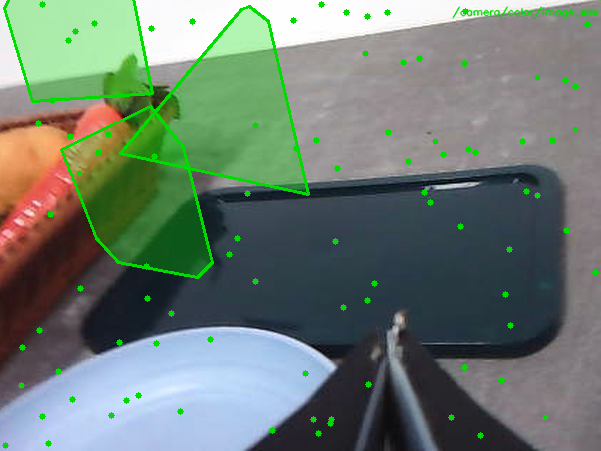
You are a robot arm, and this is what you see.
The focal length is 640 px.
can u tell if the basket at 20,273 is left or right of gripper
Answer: left
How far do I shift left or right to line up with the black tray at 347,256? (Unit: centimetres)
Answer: 2.4 to the left
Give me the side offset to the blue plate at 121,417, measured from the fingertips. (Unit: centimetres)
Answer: 12.5 to the left
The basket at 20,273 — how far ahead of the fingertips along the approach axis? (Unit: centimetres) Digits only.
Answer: 21.3
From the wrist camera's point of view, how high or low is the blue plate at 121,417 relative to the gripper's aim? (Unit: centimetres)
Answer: 12.2 down
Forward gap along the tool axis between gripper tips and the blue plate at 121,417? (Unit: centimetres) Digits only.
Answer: 14.3
